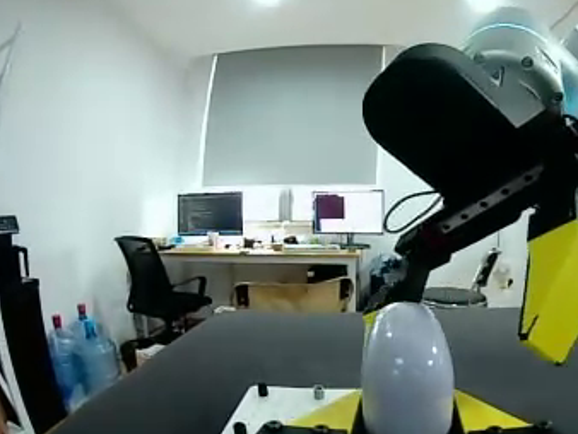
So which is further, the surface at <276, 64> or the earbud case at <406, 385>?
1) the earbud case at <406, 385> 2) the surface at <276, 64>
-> 2
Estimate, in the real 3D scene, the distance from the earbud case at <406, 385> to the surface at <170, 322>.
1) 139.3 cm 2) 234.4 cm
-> 2
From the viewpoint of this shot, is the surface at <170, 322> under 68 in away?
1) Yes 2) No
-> 2
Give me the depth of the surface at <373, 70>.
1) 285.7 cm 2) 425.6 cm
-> 1
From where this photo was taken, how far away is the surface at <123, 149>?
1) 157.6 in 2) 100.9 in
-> 2
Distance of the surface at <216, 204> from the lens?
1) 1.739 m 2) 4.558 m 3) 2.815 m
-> 3
